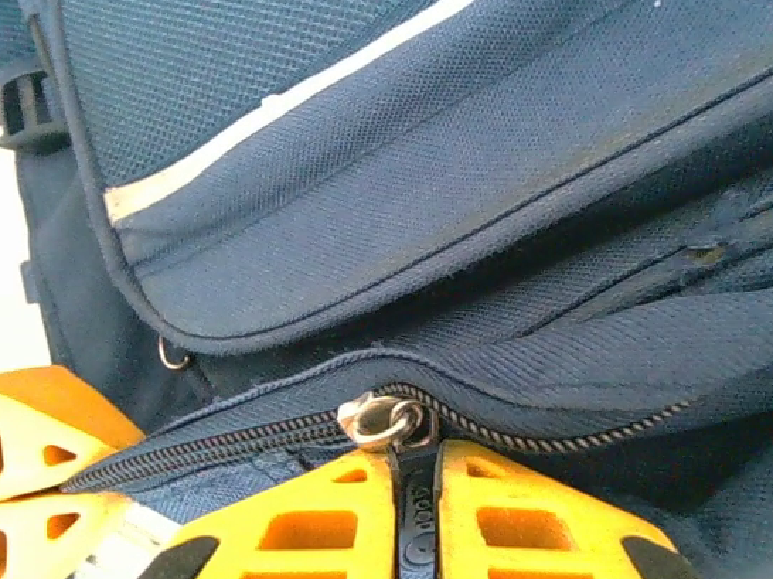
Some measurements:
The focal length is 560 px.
If someone accidentally deleted half the image and the part of the backpack seen at (535, 188) vanished, which half went, left or right? Right
If this photo were rotated 180 degrees, which side would the backpack seen at (535, 188) be on, left or right? Left
